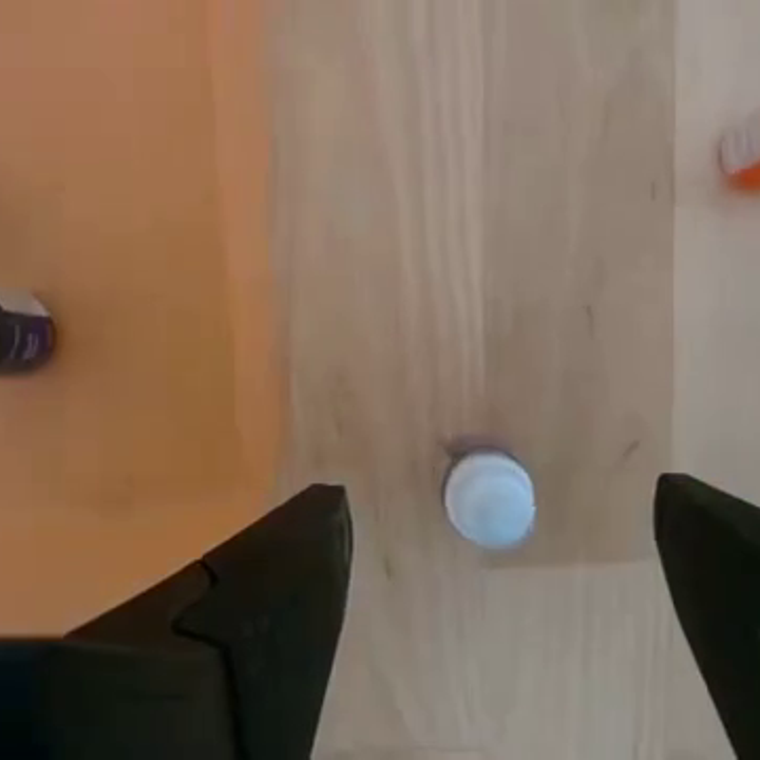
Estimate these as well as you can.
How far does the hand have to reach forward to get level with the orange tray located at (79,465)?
Approx. 40 millimeters
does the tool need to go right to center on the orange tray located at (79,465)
No
